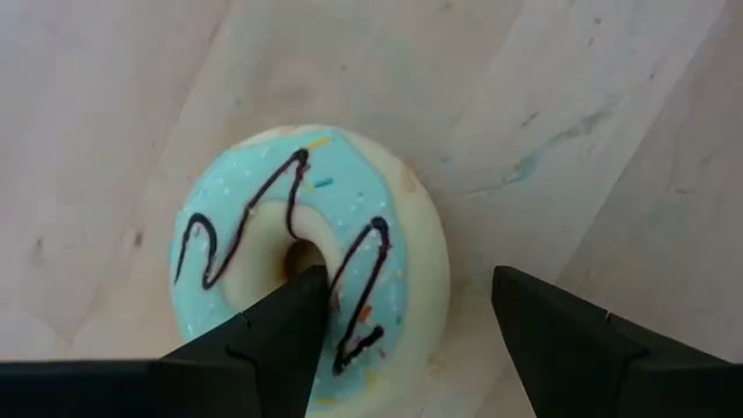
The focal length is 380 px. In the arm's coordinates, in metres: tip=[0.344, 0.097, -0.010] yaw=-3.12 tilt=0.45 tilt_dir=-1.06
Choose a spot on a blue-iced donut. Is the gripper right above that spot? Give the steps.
Blue-iced donut: pixel (308, 261)
Going straight down, the gripper lands at: (409, 278)
Gap right in the image ≈ -0.028 m
Gap up in the image ≈ 0.006 m
Image right, in the arm's axes = (cos(yaw), sin(yaw)) = (cos(-3.12), sin(-3.12)) = (-1.000, -0.022)
Image up, in the arm's axes = (-sin(yaw), cos(yaw)) = (0.022, -1.000)
Move = gap right * image right + gap up * image up = -0.028 * (-1.000, -0.022) + 0.006 * (0.022, -1.000) = (0.028, -0.005) m
Target = tip + move = (0.344, 0.097) + (0.028, -0.005) = (0.372, 0.092) m
Distance to move = sqrt(0.028^2 + (-0.005)^2) = 0.028 m
Lined up (within 0.02 m)? 0.028 >= 0.02, so no
